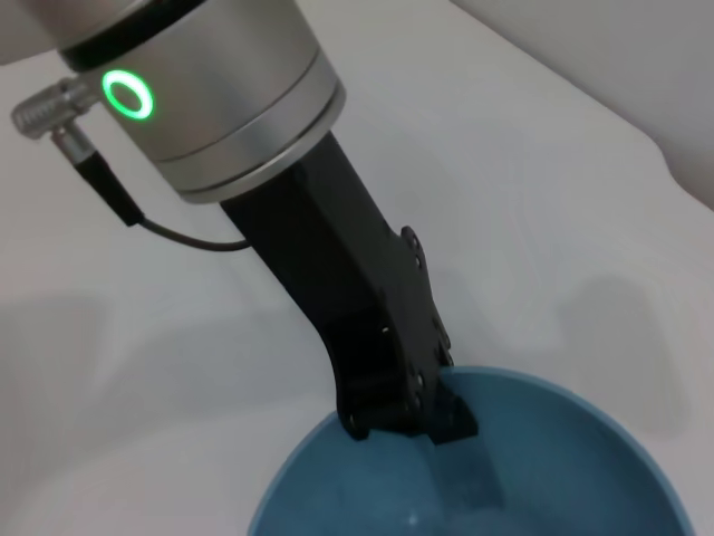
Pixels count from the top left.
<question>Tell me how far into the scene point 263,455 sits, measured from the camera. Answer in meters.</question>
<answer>Somewhere near 0.354 meters.</answer>
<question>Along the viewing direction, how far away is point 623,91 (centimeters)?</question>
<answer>That's 51.3 centimeters.</answer>
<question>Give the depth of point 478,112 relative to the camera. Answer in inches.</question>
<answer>It's 21.2 inches away.</answer>
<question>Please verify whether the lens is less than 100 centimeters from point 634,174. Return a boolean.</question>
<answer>true</answer>
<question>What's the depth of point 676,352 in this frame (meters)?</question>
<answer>Maybe 0.388 meters.</answer>
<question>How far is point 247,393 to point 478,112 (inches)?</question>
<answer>approx 11.7 inches</answer>
